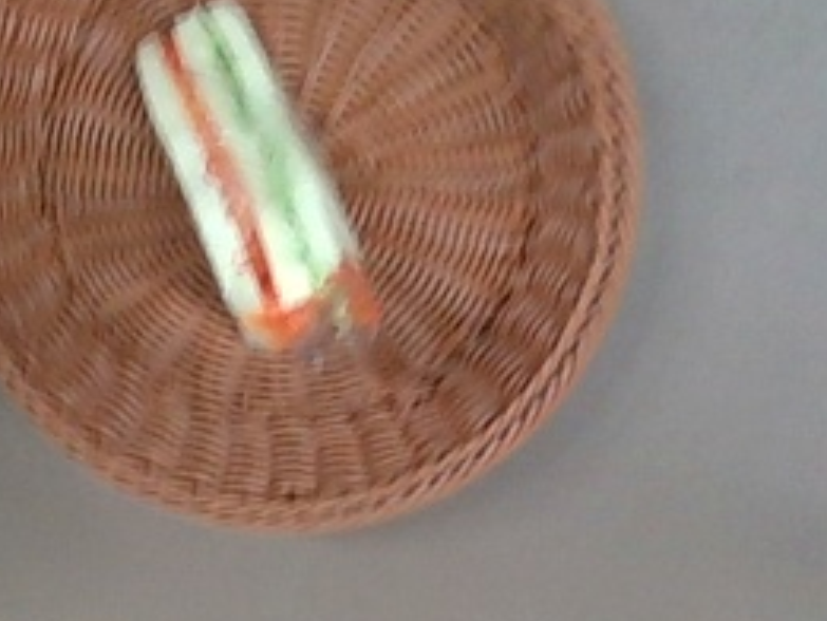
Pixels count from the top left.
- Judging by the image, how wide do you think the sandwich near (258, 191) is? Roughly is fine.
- About 0.05 m.
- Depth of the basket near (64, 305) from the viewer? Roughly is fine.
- About 0.56 m.
